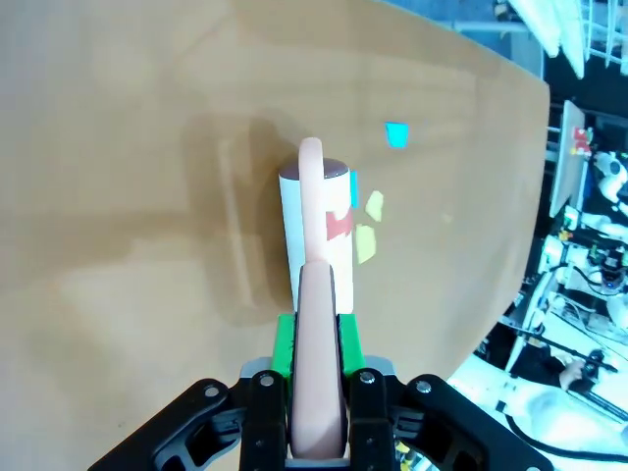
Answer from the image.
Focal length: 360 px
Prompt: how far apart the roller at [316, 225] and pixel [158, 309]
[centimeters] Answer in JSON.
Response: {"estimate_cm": 9.7}

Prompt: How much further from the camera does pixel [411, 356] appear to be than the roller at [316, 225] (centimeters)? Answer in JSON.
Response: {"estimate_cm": 27.8}

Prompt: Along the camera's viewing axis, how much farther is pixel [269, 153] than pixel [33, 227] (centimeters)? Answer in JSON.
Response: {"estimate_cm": 7.9}

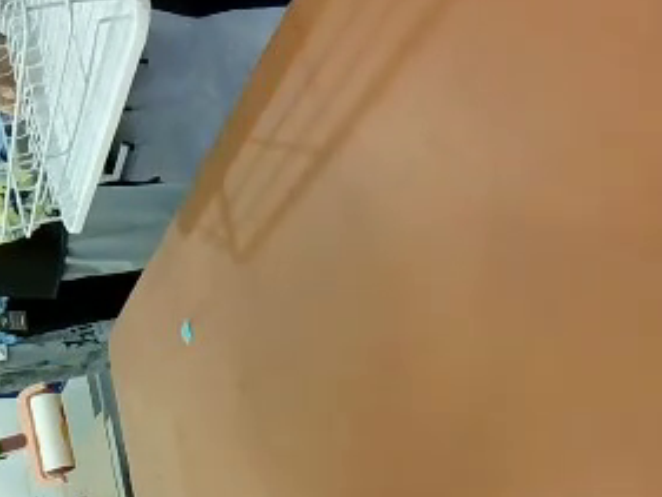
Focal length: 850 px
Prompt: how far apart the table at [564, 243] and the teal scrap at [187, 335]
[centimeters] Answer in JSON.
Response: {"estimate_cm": 63.0}

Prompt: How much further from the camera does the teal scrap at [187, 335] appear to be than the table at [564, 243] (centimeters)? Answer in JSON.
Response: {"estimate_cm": 55.7}

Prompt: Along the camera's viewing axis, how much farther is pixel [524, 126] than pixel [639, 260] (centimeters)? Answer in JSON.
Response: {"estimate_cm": 6.4}

